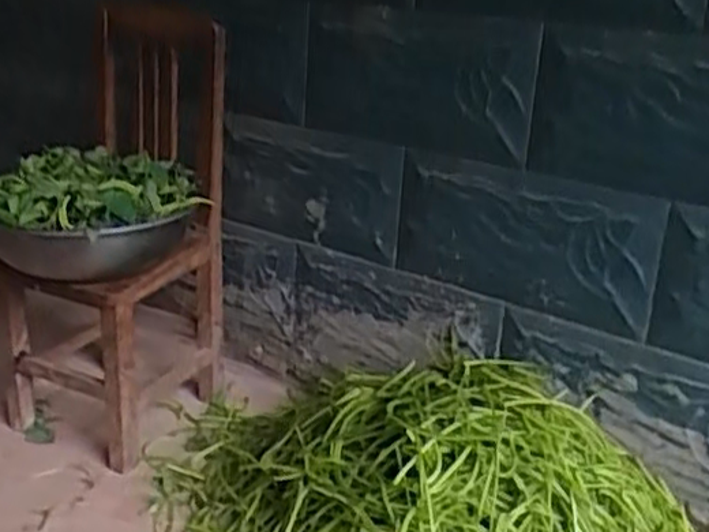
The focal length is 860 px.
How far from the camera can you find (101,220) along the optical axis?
1.16 m

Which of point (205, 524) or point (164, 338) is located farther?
point (164, 338)

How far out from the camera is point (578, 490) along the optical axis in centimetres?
104.2

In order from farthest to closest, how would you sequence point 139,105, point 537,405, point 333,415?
point 139,105 > point 333,415 > point 537,405

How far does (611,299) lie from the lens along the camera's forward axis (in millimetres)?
1143

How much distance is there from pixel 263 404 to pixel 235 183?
1.351 feet

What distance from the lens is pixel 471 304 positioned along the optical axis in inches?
50.18

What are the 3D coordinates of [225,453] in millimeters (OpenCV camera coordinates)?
(-205, 299, 1359)

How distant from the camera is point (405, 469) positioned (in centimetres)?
103.6

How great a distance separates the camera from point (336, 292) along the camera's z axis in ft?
4.78

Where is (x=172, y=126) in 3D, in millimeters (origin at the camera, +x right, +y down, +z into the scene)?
(-319, -245, 1491)

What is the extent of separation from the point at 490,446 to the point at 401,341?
348 millimetres

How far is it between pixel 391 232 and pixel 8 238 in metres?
0.57

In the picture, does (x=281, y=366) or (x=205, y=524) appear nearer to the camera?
(x=205, y=524)

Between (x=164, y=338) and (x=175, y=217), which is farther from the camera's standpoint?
(x=164, y=338)

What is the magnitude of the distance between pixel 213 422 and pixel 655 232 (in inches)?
31.48

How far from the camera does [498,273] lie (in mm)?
1223

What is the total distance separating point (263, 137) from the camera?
4.845 ft

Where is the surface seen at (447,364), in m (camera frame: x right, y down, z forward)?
(0.134, 0.142, 1.241)

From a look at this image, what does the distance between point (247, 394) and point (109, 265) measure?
52.3cm

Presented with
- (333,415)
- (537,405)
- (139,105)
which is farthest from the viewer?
(139,105)

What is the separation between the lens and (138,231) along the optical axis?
1.17 meters

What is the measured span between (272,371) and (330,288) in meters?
0.25
